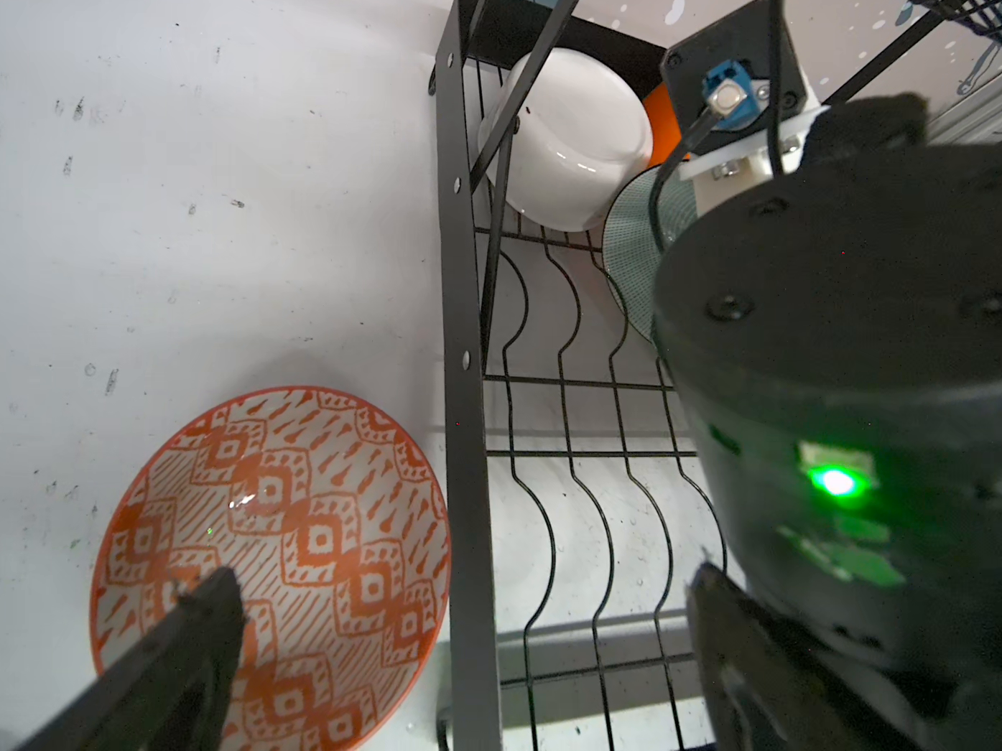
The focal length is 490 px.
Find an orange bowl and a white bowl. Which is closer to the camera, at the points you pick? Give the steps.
Orange bowl: pixel (290, 489), depth ≈ 22.0 cm
White bowl: pixel (582, 142), depth ≈ 28.6 cm
Compare the depths: 22.0 < 28.6
Answer: orange bowl
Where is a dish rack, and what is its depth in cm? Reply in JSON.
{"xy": [568, 447], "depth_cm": 27.9}
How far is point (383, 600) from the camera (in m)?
0.206
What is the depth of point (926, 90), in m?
0.615
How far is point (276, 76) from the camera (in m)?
0.329
